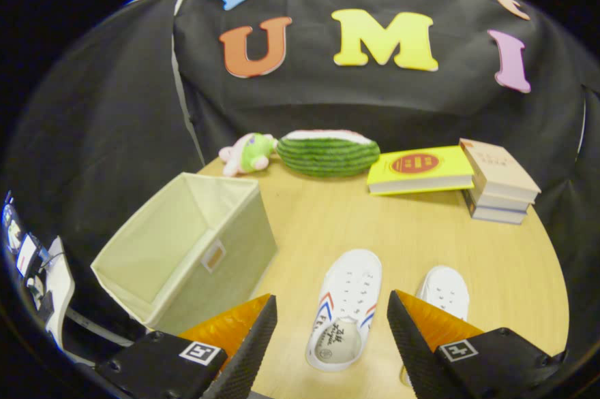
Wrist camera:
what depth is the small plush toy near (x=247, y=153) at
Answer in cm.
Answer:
The depth is 62 centimeters.
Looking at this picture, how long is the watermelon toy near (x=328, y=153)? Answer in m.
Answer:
My estimate is 0.30 meters.
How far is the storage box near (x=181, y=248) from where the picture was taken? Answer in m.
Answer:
Around 0.38 meters.
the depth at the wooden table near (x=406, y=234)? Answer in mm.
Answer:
432 millimeters.
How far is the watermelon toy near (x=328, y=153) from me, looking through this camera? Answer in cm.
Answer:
That's 56 centimeters.
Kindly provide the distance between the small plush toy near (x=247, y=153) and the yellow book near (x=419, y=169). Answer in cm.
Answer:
Looks like 50 centimeters.
